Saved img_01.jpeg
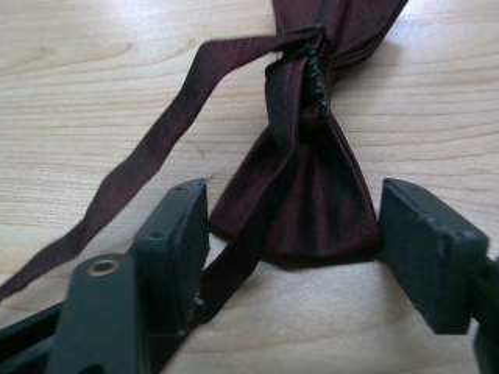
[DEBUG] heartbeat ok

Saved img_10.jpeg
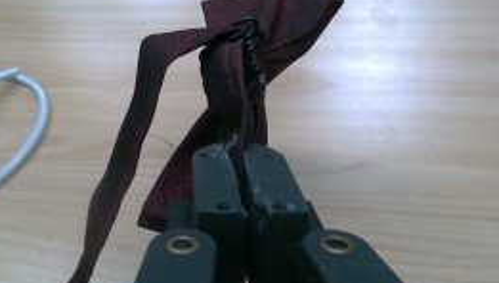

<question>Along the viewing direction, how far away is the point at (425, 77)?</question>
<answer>About 26.7 cm.</answer>
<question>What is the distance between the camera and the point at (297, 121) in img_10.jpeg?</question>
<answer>About 24.9 cm.</answer>
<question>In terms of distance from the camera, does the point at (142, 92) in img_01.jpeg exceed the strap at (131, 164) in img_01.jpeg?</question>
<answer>Yes.</answer>
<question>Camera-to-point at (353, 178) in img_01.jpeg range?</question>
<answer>About 9.4 cm.</answer>
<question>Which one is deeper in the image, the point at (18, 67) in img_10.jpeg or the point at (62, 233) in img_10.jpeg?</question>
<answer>The point at (18, 67) in img_10.jpeg.</answer>
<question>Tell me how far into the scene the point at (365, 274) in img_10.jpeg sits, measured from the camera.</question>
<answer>About 6.5 cm.</answer>
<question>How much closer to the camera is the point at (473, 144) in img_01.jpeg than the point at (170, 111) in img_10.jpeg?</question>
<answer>14.7 cm.</answer>
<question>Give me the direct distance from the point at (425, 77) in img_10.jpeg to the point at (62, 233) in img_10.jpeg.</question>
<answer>About 22.9 cm.</answer>
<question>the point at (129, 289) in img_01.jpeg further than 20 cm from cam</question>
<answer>No.</answer>
